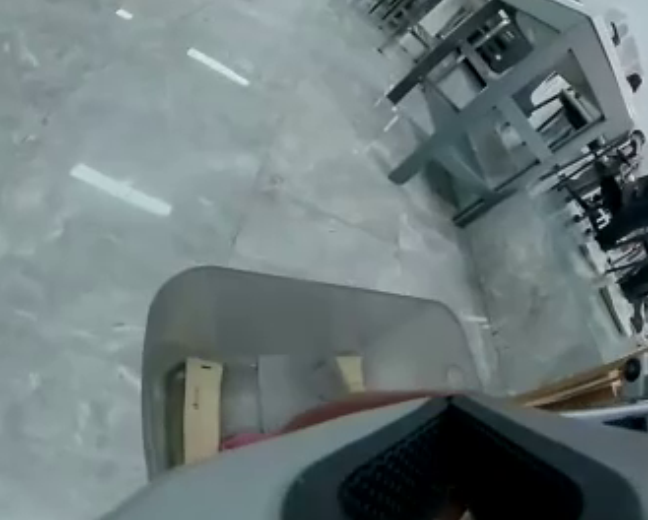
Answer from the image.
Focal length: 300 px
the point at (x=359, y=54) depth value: 140.6 centimeters
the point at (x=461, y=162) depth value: 86.4 centimeters
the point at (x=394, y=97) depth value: 130.2 centimeters
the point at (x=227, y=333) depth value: 38.0 centimeters
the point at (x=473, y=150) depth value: 116.3 centimeters
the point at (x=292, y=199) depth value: 67.6 centimeters
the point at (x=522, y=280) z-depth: 79.4 centimeters
